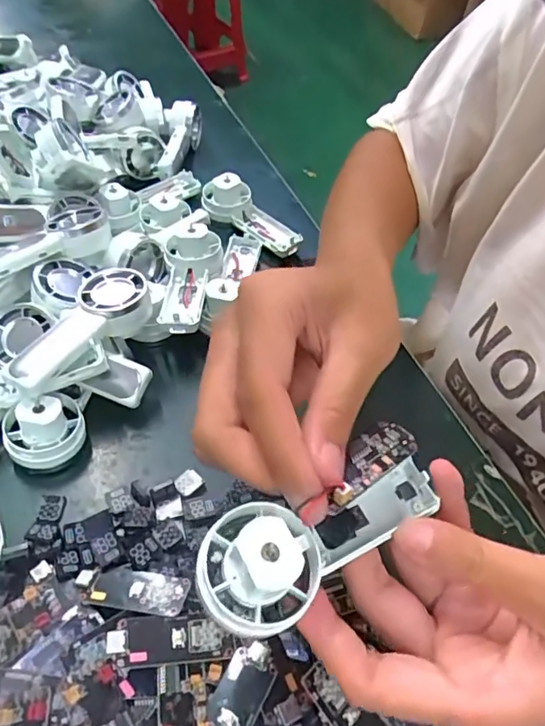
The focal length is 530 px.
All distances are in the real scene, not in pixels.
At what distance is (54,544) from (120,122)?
1.108 ft

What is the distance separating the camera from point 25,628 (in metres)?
0.230

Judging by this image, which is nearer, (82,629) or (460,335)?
(82,629)

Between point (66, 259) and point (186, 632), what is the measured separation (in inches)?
9.04

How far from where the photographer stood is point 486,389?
0.319 metres

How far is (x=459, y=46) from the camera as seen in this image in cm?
32.2

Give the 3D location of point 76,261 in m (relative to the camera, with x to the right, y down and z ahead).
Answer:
(-0.125, -0.065, 0.340)

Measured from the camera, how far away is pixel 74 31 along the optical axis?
648 millimetres

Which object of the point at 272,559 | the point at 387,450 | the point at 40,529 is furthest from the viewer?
the point at 40,529

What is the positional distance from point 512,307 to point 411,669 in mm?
196

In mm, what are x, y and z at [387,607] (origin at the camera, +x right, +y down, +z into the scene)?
(42, 90, 198)

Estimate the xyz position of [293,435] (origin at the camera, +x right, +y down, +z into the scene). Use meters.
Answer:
(0.007, 0.023, 0.172)

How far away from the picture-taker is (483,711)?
167 mm

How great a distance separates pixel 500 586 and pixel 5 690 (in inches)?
7.34

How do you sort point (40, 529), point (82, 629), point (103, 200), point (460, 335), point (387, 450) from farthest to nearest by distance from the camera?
1. point (103, 200)
2. point (460, 335)
3. point (40, 529)
4. point (82, 629)
5. point (387, 450)

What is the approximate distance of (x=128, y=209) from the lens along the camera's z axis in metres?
0.402

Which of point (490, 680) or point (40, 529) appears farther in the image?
point (40, 529)

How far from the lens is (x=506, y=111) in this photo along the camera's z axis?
28.8 cm

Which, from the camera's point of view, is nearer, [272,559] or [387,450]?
[272,559]

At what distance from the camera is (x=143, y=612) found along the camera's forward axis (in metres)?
0.231

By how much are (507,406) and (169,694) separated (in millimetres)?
227

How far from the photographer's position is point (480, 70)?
0.961 ft

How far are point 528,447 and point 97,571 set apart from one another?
0.247 metres
